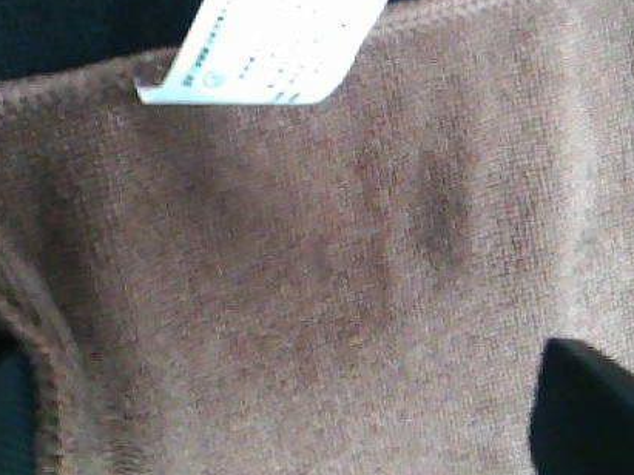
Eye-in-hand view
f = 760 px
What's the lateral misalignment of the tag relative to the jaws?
0.4 centimeters to the left.
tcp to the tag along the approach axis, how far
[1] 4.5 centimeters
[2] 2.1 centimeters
2
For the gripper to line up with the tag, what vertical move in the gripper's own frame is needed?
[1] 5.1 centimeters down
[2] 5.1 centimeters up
2
